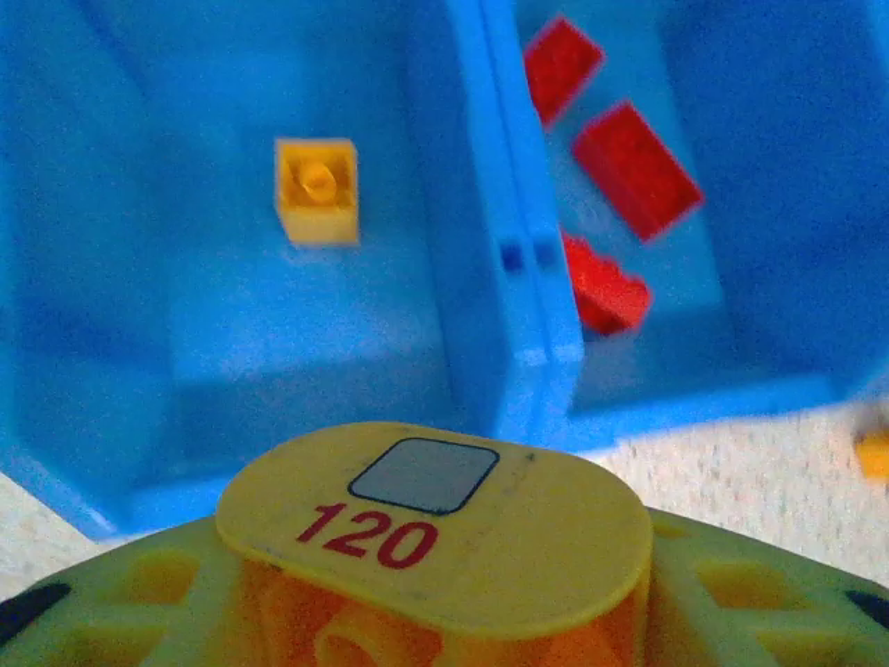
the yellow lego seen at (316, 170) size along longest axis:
48 mm.
